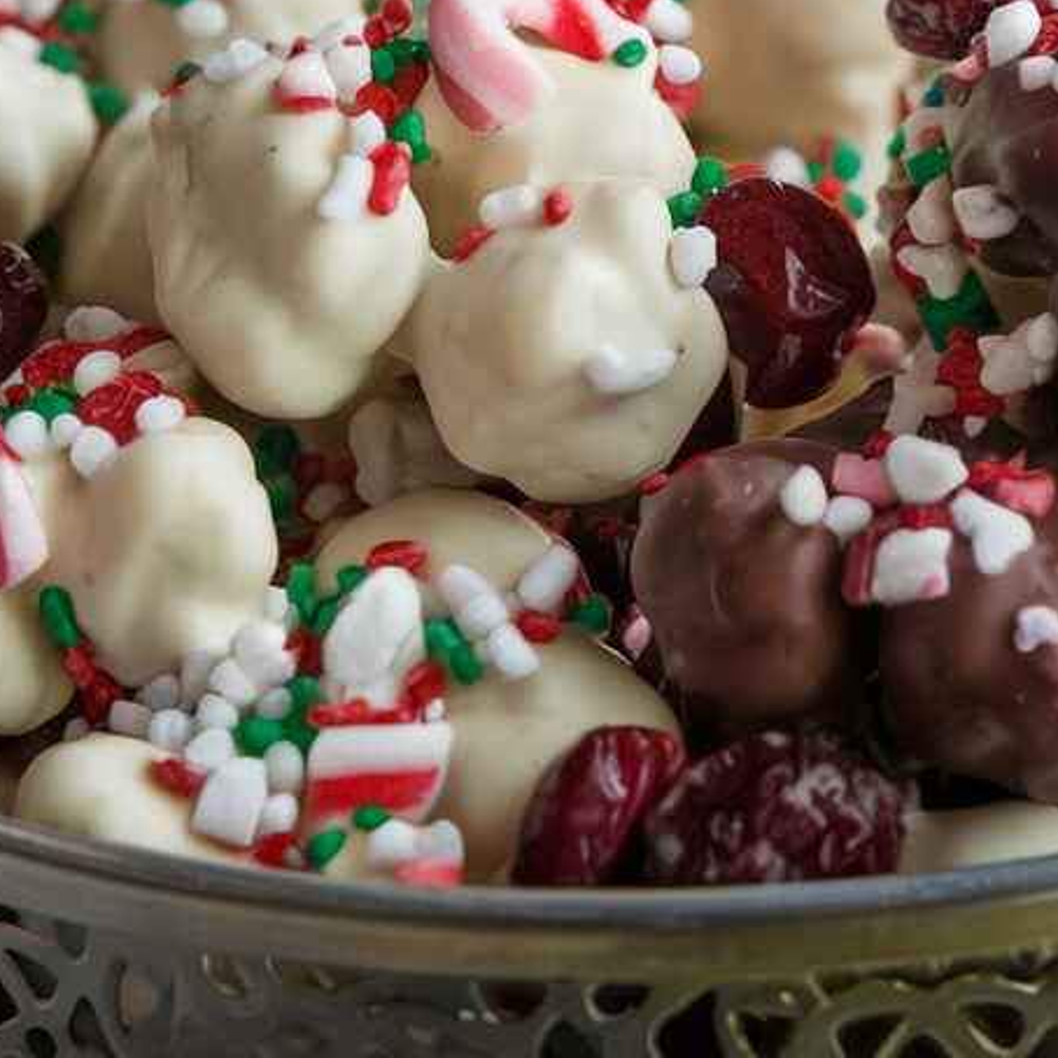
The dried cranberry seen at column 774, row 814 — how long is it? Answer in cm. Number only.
1.5
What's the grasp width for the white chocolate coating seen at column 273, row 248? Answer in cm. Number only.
1.6
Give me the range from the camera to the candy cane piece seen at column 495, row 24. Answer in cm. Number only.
27.9
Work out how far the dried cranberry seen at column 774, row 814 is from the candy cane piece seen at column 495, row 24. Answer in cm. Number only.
5.2
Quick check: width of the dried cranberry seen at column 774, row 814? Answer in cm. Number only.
0.8
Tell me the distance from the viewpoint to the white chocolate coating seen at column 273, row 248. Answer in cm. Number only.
27.1
